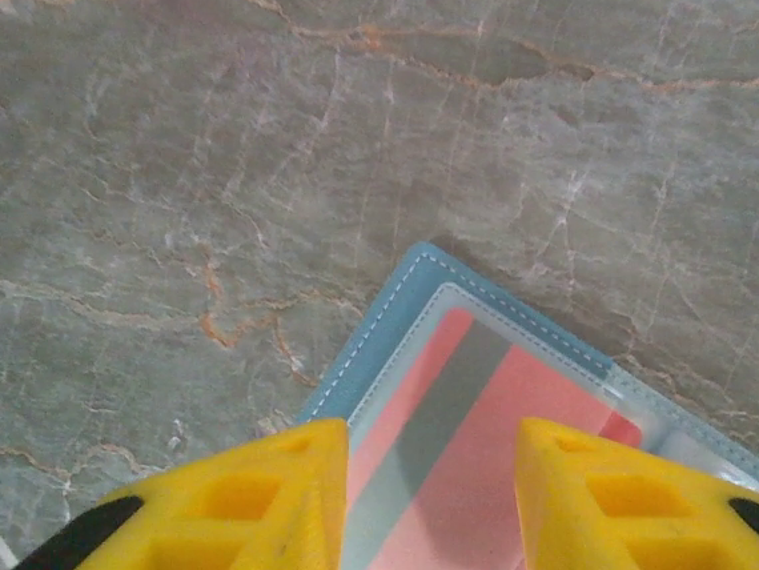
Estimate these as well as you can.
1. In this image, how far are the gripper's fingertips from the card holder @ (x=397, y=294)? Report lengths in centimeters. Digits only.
5
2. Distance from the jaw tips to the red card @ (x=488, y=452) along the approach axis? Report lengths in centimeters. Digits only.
2
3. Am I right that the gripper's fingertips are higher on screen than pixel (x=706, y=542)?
yes
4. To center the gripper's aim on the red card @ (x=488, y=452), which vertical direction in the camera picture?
down
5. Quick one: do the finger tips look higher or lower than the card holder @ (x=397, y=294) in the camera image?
lower
